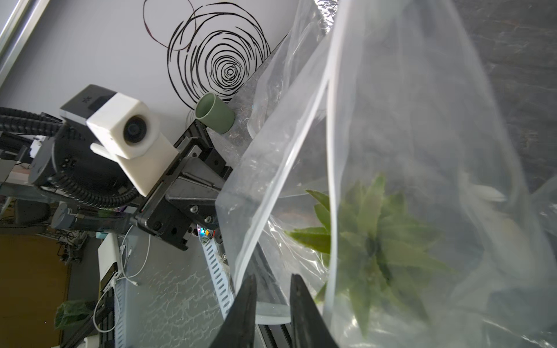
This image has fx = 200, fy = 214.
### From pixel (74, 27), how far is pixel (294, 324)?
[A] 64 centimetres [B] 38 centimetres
[A]

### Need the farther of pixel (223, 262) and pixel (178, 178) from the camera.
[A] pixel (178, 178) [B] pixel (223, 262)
[B]

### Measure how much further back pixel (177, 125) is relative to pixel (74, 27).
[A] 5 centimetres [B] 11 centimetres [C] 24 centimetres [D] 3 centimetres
[C]

